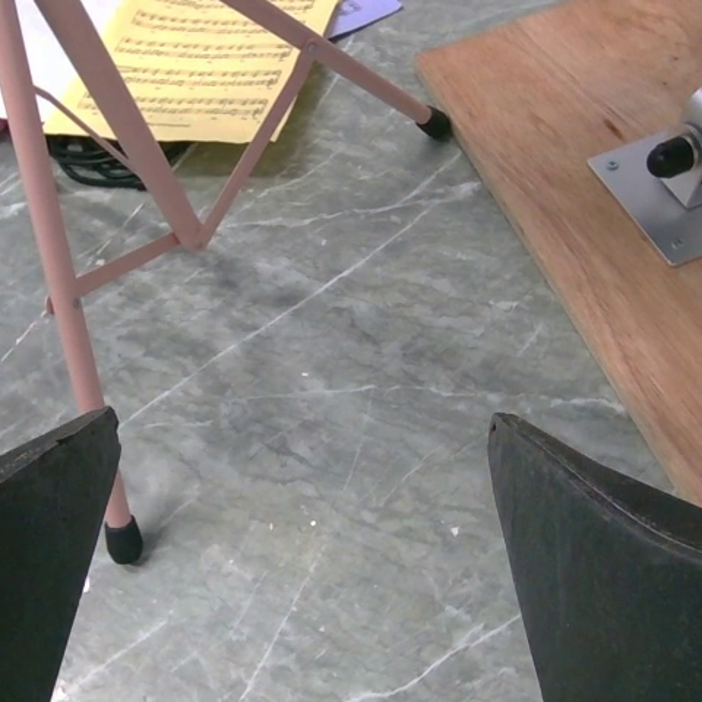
1. If the small metal bracket near (692, 233) is handed over to where the pink leg near (68, 332) sits, which way does it travel in the image, right or left?
left
2. If you flipped this picture across its vertical axis, on which side of the small metal bracket near (692, 233) would the pink leg near (68, 332) be: right or left?
right
